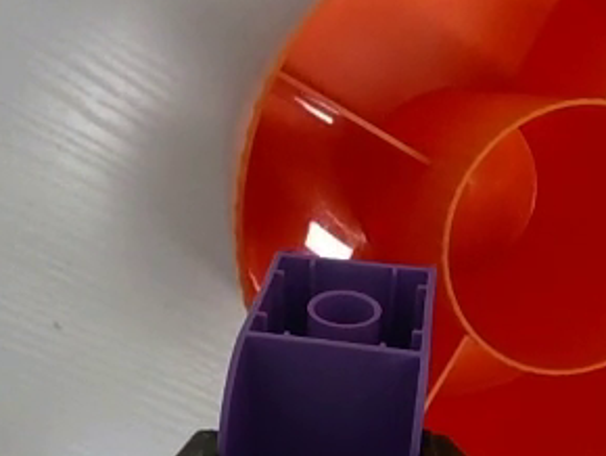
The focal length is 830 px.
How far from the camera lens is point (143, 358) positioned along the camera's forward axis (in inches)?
11.46

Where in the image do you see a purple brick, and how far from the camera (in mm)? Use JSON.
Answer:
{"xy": [324, 400], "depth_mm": 135}

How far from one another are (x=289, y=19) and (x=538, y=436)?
155 millimetres

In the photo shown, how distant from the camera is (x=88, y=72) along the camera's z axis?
273 mm

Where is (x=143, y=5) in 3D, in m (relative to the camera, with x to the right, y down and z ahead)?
(-0.050, -0.070, 0.272)

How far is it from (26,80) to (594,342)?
191 mm

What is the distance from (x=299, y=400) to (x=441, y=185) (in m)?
0.089

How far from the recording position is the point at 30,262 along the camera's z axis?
11.04 inches

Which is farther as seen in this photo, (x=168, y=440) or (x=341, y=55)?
(x=168, y=440)

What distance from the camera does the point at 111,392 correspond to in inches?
11.47

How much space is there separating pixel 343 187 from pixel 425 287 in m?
0.127

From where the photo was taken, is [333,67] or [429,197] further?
[333,67]

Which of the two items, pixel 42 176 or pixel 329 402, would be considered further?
pixel 42 176

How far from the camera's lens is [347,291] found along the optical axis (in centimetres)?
15.3

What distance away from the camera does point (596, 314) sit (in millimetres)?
223

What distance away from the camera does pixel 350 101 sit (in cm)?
26.7

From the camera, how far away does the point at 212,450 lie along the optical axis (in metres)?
0.127

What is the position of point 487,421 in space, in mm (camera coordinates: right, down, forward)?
(57, 60, 249)
